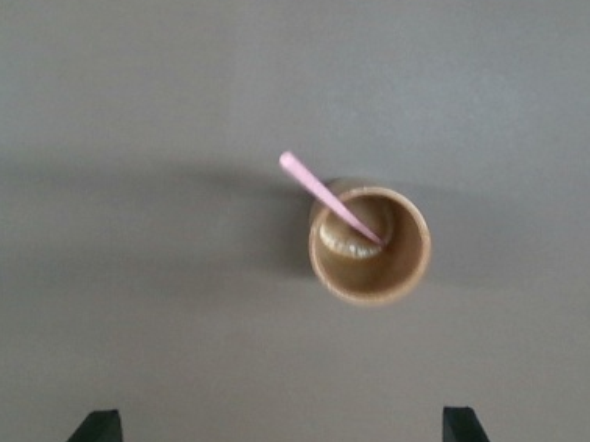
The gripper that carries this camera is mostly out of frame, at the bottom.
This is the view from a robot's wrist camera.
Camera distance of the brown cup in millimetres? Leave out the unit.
484
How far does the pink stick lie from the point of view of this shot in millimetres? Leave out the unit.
430
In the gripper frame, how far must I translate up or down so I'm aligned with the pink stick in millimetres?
up 55
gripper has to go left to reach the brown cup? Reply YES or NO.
NO
